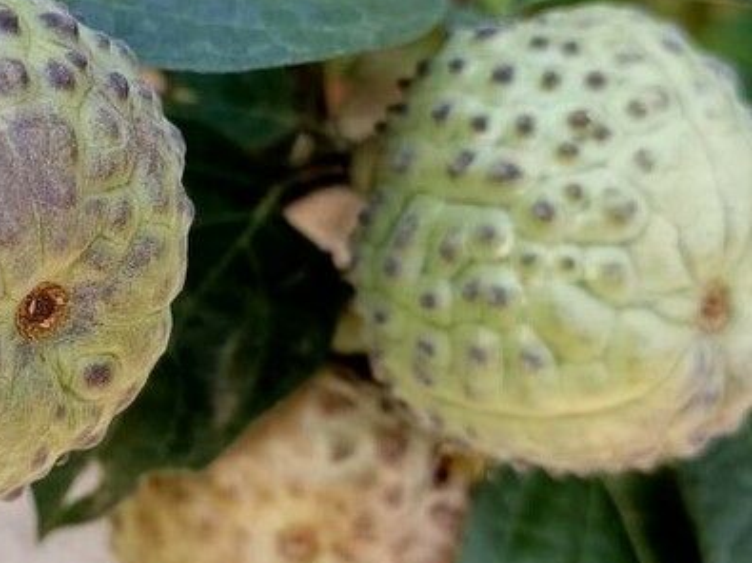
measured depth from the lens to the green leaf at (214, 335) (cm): 17.8
